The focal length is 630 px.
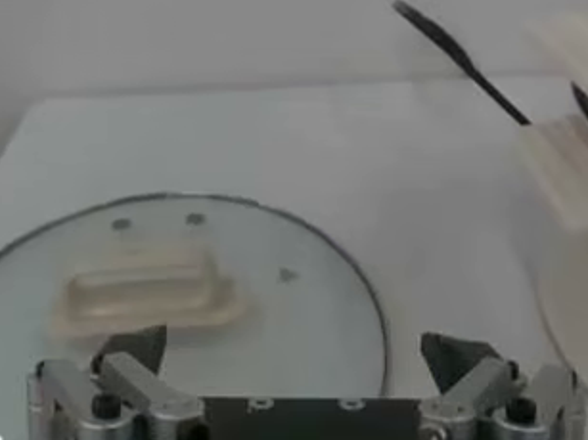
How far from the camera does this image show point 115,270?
345mm

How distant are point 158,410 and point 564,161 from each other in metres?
0.226

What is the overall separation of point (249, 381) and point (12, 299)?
166 millimetres

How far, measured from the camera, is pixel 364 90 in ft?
2.036

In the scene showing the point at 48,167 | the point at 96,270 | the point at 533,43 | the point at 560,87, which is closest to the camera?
the point at 533,43

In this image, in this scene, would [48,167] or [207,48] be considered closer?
[48,167]

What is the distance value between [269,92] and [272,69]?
24 millimetres

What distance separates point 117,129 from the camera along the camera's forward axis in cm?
56.6

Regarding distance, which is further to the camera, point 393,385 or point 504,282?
point 504,282

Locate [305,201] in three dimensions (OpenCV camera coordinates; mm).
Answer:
(8, -14, 486)

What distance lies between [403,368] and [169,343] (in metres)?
0.137

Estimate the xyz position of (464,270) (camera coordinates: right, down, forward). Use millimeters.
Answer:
(113, 33, 430)

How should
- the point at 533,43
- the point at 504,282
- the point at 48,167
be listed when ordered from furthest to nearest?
the point at 48,167, the point at 504,282, the point at 533,43

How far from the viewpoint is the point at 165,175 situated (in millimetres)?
510

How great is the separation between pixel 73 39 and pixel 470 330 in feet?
1.437

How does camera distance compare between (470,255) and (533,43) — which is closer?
(533,43)

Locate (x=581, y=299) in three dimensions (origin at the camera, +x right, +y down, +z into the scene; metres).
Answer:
(0.152, 0.042, 0.345)

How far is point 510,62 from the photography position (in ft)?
2.118

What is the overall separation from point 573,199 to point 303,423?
0.180 metres

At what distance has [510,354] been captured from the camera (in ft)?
1.235

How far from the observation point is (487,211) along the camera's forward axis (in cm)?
47.9

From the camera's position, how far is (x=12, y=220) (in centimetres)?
46.4

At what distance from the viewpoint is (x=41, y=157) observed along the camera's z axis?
530mm
